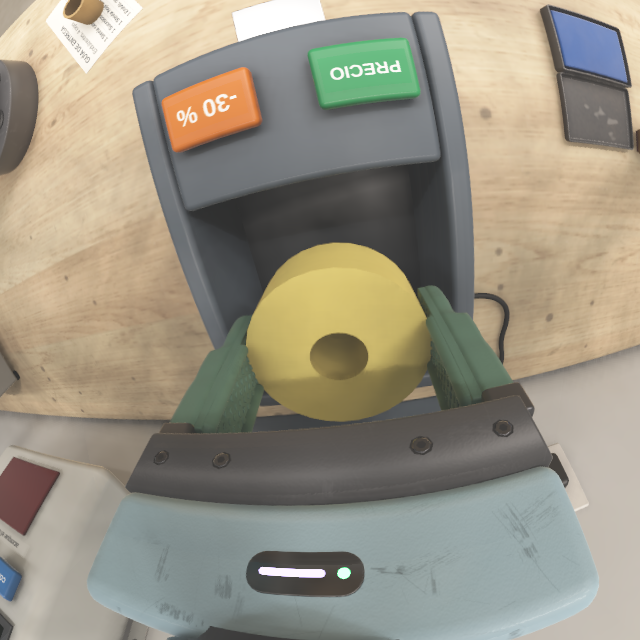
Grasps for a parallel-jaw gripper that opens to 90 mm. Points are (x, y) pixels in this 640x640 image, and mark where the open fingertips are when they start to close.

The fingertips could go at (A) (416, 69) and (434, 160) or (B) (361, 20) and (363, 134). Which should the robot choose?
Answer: B

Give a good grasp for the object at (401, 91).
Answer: [[351, 26], [374, 126]]

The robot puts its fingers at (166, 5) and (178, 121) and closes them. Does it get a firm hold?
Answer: No

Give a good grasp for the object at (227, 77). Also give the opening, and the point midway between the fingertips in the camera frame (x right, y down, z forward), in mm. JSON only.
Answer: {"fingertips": [[202, 65], [225, 160]], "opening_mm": 55, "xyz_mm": [-53, -104, 125]}

